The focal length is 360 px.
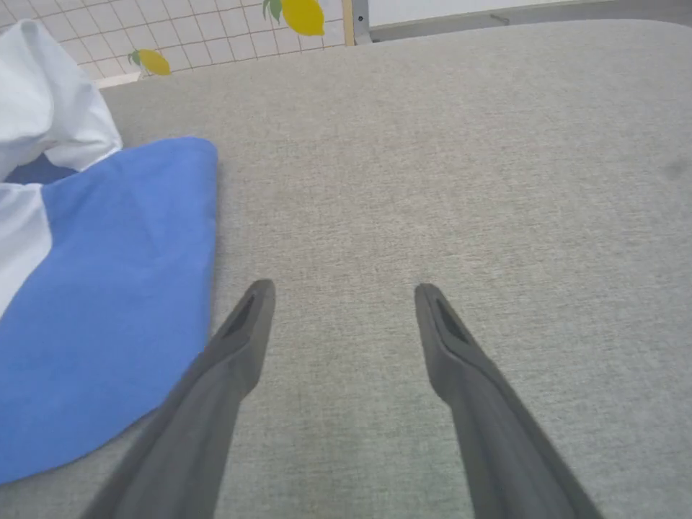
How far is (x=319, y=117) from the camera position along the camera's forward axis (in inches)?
9.80

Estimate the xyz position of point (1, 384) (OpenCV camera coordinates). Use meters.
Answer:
(-0.153, 0.056, 0.147)

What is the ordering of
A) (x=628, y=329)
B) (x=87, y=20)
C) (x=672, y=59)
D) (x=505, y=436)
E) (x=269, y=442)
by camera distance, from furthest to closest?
(x=87, y=20), (x=672, y=59), (x=628, y=329), (x=269, y=442), (x=505, y=436)

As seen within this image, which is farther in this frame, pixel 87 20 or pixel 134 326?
pixel 87 20

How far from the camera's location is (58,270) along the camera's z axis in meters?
0.173

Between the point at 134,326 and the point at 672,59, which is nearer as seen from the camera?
the point at 134,326

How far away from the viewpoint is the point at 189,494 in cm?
5.7

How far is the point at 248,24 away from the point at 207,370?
833mm

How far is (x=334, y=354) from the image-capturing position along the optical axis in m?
0.156

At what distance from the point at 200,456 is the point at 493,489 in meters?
0.050

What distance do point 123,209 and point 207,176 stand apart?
1.83 inches

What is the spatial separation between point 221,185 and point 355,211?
0.085 m

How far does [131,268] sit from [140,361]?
0.159 ft

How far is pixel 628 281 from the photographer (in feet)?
0.572

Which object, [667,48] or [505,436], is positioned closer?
[505,436]

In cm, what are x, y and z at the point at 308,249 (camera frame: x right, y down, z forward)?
(-1.9, -0.5, 18.5)

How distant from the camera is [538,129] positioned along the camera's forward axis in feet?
0.763

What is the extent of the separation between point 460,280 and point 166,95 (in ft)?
0.891

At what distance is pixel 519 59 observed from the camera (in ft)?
0.929

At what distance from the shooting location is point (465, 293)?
0.562 feet

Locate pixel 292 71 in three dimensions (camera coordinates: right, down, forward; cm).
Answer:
(-4.5, -15.7, 29.4)

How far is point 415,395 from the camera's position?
148 mm

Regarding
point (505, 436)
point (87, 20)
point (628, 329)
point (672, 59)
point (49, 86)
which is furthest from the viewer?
point (87, 20)
